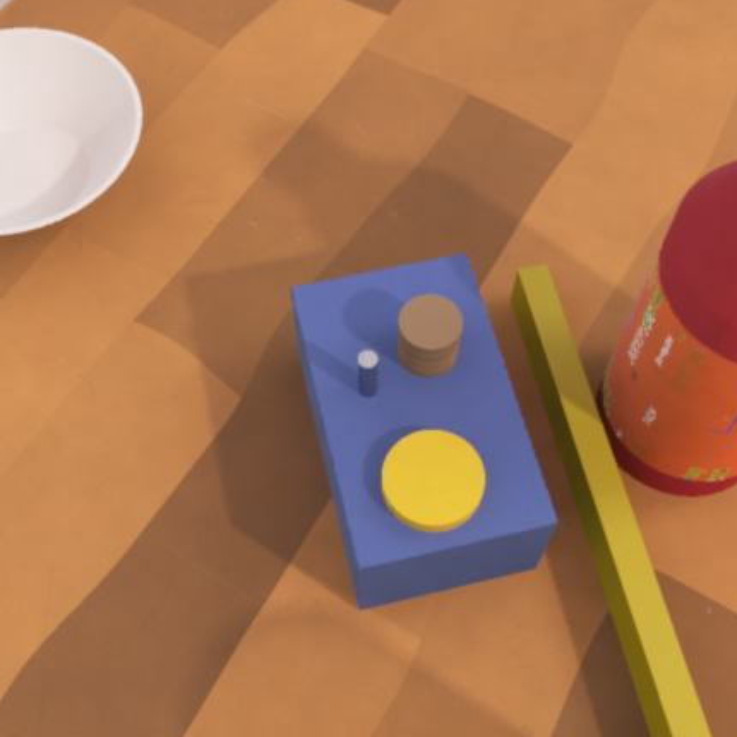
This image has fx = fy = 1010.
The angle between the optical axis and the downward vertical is 28°.
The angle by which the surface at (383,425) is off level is 0°.
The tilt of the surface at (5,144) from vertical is 89°.
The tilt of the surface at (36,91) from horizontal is 48°.
